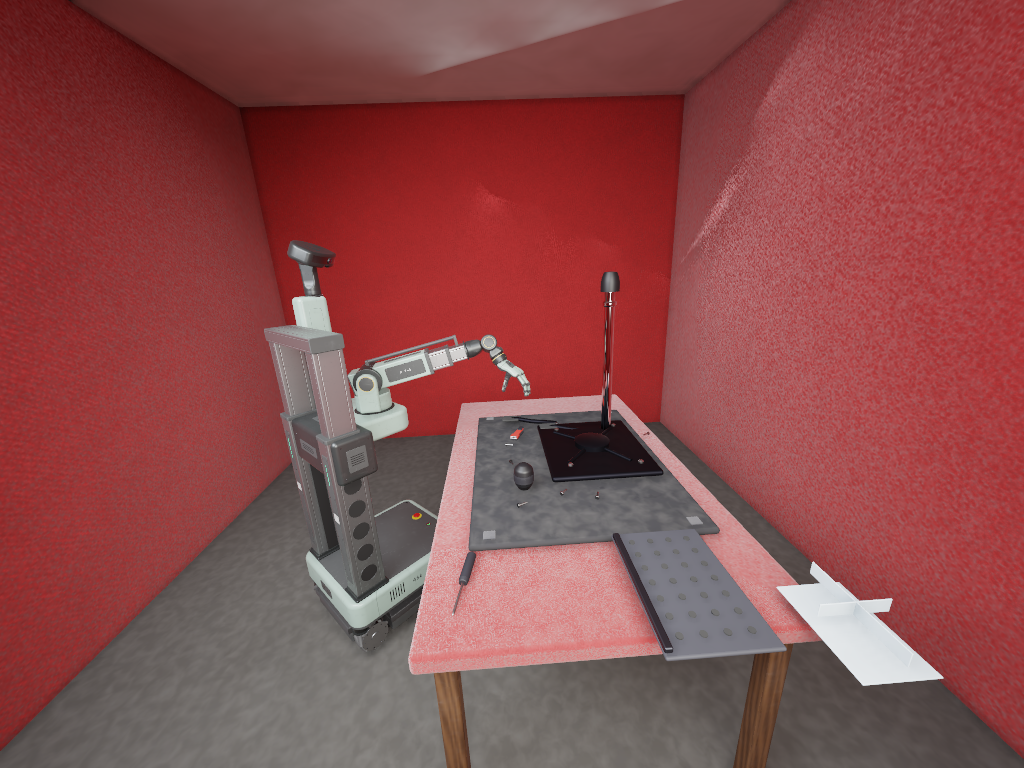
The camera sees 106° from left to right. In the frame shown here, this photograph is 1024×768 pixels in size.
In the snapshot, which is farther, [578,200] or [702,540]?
[578,200]

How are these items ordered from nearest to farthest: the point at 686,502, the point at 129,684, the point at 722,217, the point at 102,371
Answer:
the point at 686,502 → the point at 129,684 → the point at 102,371 → the point at 722,217

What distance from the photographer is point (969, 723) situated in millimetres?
1238

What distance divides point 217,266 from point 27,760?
7.525 feet

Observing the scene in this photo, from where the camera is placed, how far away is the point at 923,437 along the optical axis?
4.494 feet

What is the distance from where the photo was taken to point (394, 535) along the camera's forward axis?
1835 millimetres

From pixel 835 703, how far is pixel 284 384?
225.3 centimetres

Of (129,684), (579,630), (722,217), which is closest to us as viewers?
(579,630)

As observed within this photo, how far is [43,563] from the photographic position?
1.43 m

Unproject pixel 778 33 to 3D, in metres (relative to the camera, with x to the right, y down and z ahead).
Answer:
(1.326, -1.744, 1.927)

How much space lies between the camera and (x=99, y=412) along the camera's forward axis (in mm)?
1658

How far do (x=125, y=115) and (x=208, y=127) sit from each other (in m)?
0.64

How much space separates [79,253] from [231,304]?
3.020 feet

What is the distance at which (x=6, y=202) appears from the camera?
137.8cm

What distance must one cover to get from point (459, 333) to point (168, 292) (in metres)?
1.84

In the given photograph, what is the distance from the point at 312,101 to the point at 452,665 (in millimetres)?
3410

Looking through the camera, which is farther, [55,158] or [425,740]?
[55,158]

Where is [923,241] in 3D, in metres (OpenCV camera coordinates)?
(1.418, -0.491, 1.335)

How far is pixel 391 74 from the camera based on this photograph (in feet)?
7.76

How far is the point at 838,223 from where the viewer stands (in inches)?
65.16

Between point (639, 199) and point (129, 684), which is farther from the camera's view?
point (639, 199)

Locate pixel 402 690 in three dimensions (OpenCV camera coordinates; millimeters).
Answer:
(-399, 1116, 1409)

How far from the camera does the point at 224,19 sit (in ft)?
5.88
